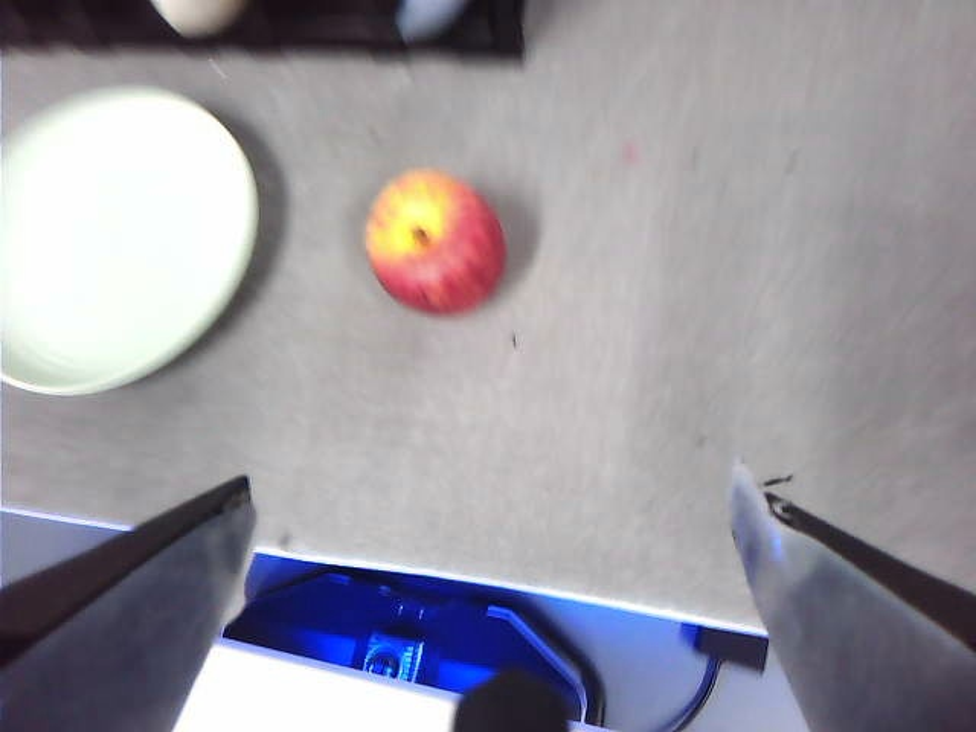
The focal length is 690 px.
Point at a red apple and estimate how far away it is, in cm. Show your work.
Location: (433, 238)
Endpoints: (368, 217), (504, 271)
Apparent size = sqrt((504 - 368)^2 + (271 - 217)^2) = 146 px
Actual size: about 7.4 cm
Distance = focal length * actual size / apparent size = 690 * 7.4 / 146 = 35.0 cm
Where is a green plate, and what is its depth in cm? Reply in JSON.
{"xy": [109, 232], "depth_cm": 43.8}
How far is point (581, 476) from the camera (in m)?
0.355
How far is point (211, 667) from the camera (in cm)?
35.7
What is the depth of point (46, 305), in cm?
42.7
